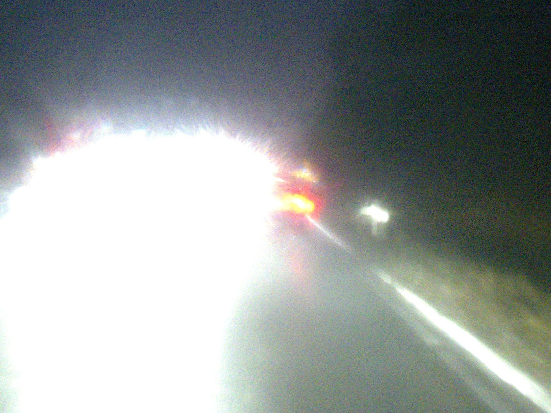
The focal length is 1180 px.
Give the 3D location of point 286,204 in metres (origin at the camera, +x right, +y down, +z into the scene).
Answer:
(0.27, -0.04, 28.59)

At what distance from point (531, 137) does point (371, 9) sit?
24695 mm

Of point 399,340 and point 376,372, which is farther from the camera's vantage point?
point 399,340

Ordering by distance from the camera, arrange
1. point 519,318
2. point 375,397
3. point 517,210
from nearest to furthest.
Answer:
1. point 375,397
2. point 519,318
3. point 517,210

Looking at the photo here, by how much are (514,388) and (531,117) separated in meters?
28.7

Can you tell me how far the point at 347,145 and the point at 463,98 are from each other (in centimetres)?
1549

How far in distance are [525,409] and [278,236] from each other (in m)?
21.2

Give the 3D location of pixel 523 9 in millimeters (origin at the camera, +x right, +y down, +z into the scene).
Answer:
(7819, -6166, 37071)

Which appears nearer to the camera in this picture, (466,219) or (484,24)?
(484,24)

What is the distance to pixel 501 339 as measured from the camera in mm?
10045

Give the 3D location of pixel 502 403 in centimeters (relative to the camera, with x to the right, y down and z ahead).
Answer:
(154, 133, 802)

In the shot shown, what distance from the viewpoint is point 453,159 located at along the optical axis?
53853 mm

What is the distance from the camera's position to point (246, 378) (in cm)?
879

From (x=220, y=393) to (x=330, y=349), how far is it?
2.38m

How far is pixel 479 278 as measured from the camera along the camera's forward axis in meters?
14.4

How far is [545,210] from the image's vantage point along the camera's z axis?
97.8 feet

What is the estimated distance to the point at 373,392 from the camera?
8201 millimetres

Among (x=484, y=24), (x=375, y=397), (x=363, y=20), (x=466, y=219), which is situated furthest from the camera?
(x=363, y=20)

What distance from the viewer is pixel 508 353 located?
925cm

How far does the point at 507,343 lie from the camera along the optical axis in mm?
9692

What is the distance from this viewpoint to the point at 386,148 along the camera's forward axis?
68.5m

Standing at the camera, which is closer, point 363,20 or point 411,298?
point 411,298

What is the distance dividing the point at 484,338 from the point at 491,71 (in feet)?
87.1
